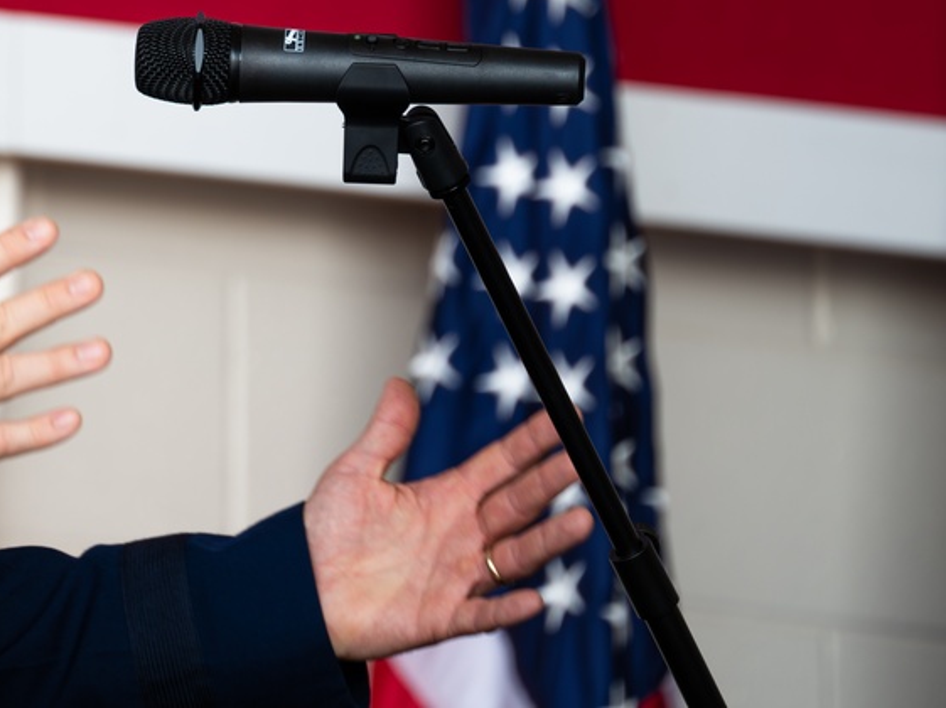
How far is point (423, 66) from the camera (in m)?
3.875
